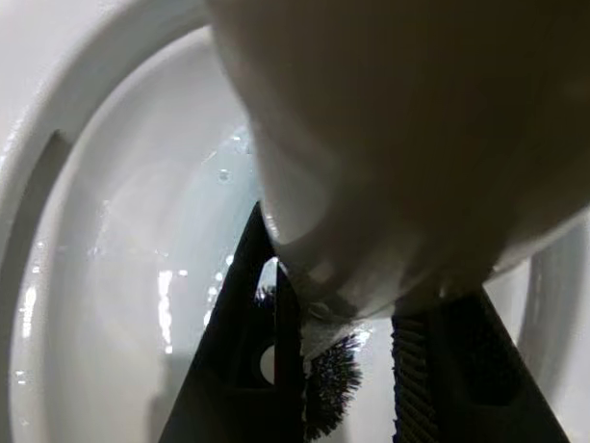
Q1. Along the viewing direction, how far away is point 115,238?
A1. Point 115,238 sits about 39.7 cm away.

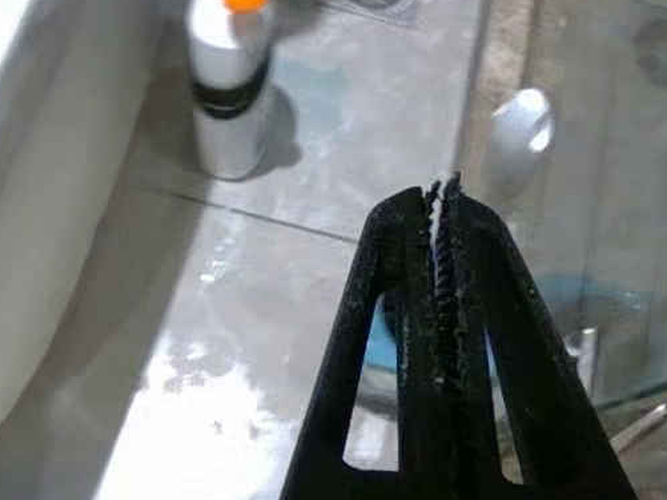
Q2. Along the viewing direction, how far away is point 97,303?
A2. Point 97,303 sits about 76.1 cm away.

